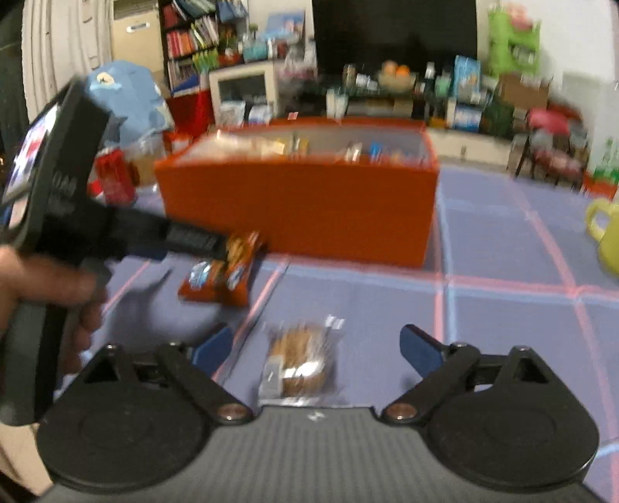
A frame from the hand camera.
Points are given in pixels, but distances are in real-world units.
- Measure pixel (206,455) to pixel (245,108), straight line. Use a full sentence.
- The real-world distance between pixel (206,455) and pixel (245,108) is approximately 76.7 in.
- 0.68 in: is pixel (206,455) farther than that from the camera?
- yes
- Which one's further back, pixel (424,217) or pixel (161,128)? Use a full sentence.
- Between pixel (161,128) and pixel (424,217), the one that lies farther from the camera is pixel (161,128).
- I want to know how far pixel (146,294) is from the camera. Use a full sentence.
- The camera is separated from pixel (146,294) by 10.1 in.
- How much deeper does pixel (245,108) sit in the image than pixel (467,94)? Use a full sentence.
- From the viewpoint, pixel (245,108) is farther than pixel (467,94) by approximately 16.7 in.
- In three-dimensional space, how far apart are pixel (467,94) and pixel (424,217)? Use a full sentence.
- A straight line from pixel (467,94) to pixel (424,217) would be 58.6 in long.
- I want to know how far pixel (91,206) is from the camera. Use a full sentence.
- The camera sees pixel (91,206) at a depth of 4.3 in.
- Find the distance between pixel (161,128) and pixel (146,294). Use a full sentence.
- The 3D distance between pixel (161,128) and pixel (146,294) comes to 54.2 in.
